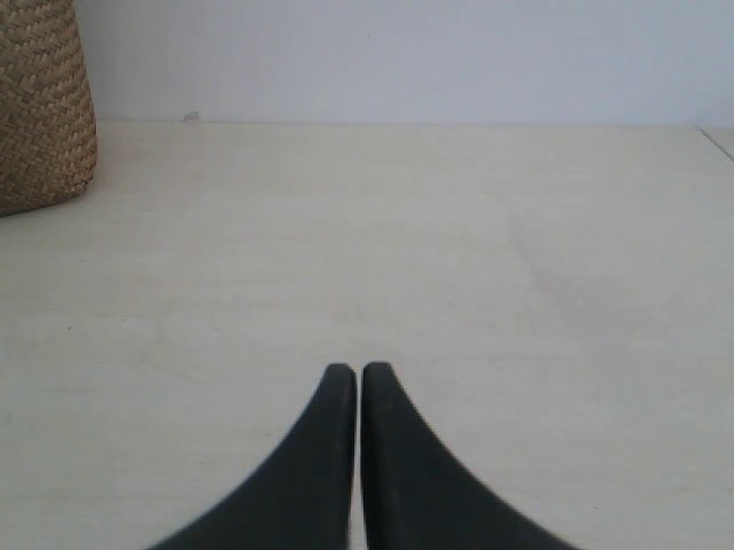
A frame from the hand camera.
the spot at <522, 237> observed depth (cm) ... 47.6
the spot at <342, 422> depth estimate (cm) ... 9.0
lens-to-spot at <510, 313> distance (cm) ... 39.6
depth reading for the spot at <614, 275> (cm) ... 43.2
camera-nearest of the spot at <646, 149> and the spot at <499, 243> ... spot at <499, 243>
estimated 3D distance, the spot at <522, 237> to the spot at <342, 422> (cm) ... 41.1
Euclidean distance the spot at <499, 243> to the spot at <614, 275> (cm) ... 8.9
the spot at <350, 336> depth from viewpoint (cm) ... 37.7
